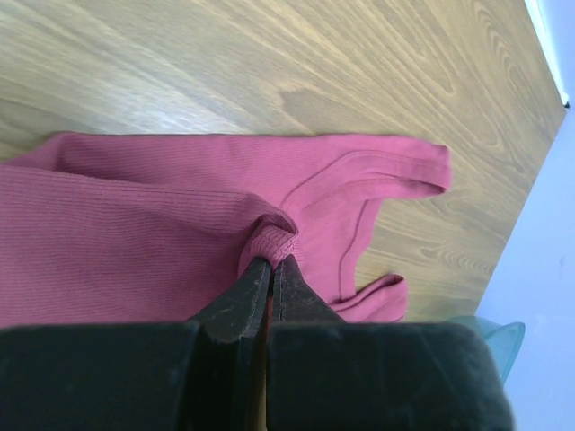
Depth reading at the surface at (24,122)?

6.1 inches

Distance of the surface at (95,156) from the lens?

6.8 inches

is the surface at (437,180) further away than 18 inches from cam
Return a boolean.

false

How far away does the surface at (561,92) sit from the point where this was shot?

21.5 inches

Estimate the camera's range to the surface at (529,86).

18.3 inches

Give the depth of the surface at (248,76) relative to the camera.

8.4 inches

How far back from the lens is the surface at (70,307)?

7.0 inches

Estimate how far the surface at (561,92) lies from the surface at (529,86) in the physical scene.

5.4 inches

